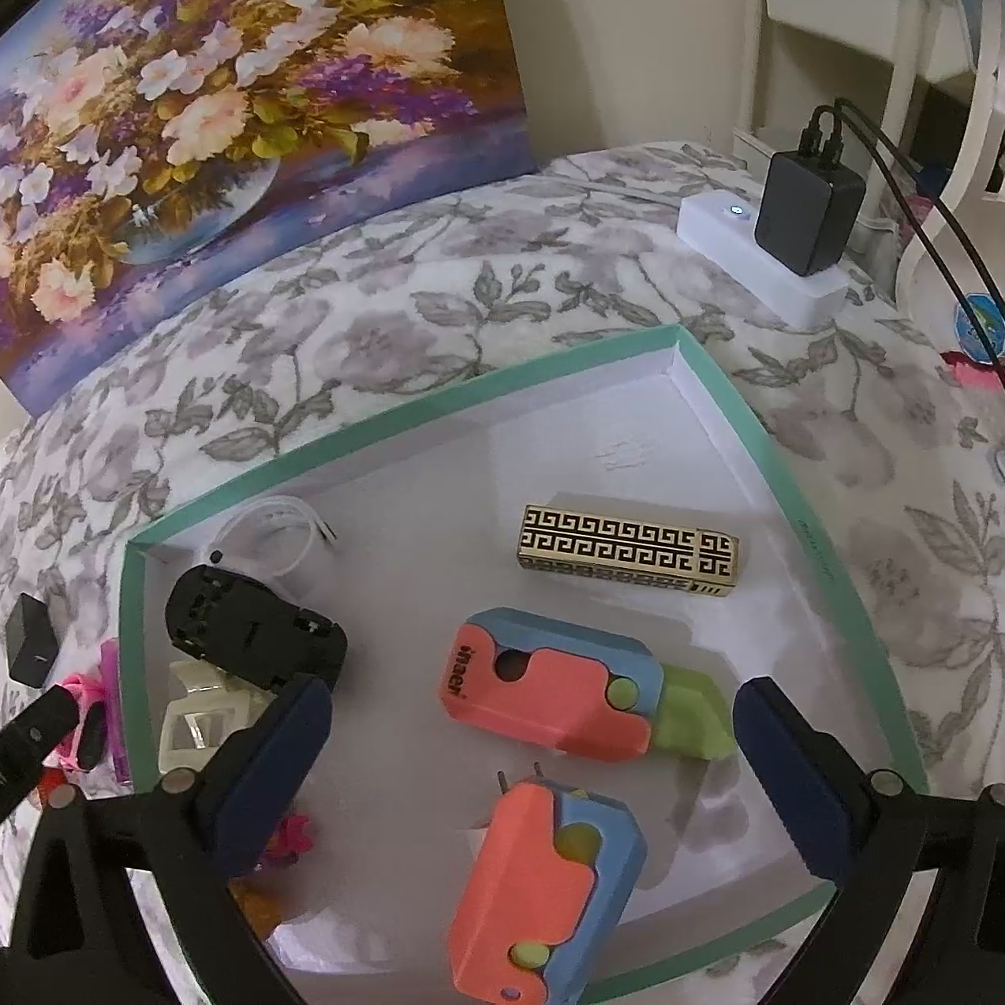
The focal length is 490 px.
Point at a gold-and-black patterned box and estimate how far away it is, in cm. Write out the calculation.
Location: (556, 539)
Opposite edges: (520, 534), (737, 566)
Size in the image = √((737 − 520)² + (566 − 534)²) = 219 px
Real size ≈ 8.0 cm
Distance = focal length × real size / size in the image = 490 × 8.0 / 219 = 17.9 cm
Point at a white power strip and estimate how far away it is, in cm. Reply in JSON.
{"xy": [714, 223], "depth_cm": 23.7}
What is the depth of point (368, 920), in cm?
13.6
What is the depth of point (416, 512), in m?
0.20
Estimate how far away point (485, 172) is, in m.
0.32
